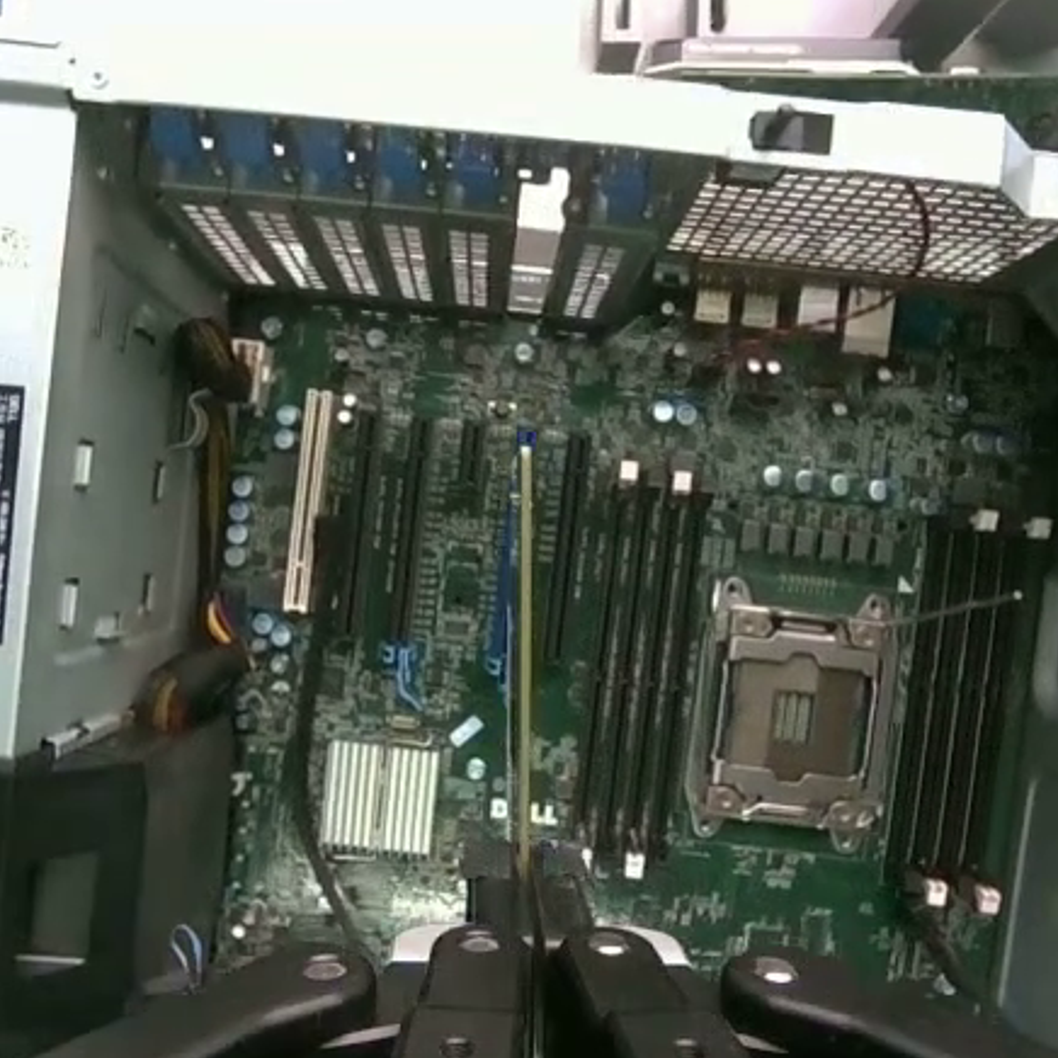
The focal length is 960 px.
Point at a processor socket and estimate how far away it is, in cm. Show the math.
Position in the image: (789, 743)
Edges: (780, 823), (805, 616)
Size in pixels = √((805 − 780)² + (823 − 616)²) = 209 px
True size ≈ 8.2 cm
Depth = focal length × true size / size in pixels = 960 × 8.2 / 209 = 37.7 cm
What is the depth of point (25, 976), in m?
0.246
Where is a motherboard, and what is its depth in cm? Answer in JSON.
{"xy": [656, 598], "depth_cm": 37.4}
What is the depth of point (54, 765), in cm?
25.0
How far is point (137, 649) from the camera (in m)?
0.320
